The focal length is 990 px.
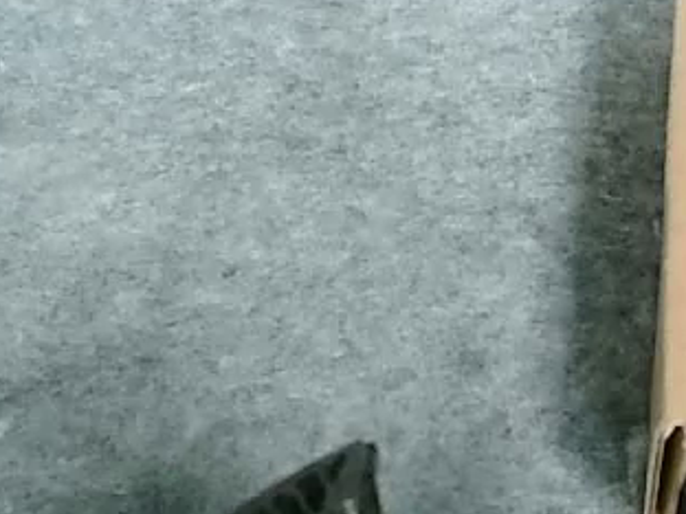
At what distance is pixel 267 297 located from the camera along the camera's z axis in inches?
9.55

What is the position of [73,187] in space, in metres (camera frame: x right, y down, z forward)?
(-0.072, -0.018, 0.277)

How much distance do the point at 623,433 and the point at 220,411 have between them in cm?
8.8

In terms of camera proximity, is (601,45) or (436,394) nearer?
(436,394)

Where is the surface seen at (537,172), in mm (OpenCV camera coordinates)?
(51, -22, 257)

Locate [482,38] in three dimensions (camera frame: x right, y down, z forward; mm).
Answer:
(42, -65, 295)

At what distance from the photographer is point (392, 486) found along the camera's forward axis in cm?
20.5

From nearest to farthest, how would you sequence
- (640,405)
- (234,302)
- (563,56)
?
1. (640,405)
2. (234,302)
3. (563,56)

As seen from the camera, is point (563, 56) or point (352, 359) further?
point (563, 56)

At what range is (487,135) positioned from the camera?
0.269m

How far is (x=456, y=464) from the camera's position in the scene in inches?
8.11

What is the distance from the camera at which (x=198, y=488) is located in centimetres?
21.2

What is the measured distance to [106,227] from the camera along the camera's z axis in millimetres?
266

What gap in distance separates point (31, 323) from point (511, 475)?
0.122 metres

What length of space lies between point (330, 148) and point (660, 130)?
3.53 inches

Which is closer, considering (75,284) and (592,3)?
(75,284)

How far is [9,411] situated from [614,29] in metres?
0.195

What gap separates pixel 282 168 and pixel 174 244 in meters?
0.036

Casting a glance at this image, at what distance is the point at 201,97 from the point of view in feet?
0.966

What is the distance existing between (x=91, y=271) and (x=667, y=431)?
6.00 inches

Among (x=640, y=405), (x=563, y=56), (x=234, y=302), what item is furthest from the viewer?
(x=563, y=56)

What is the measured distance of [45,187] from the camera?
0.914 ft

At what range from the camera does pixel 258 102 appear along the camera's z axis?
11.42 inches
